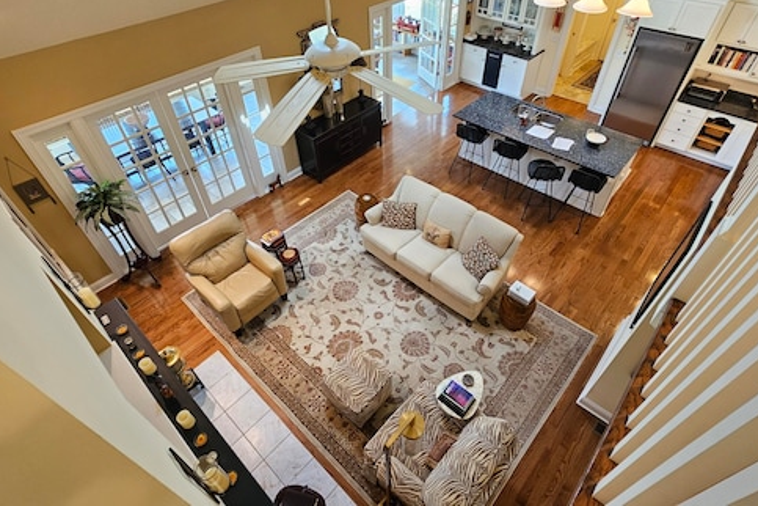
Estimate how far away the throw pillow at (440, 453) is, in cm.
311.3
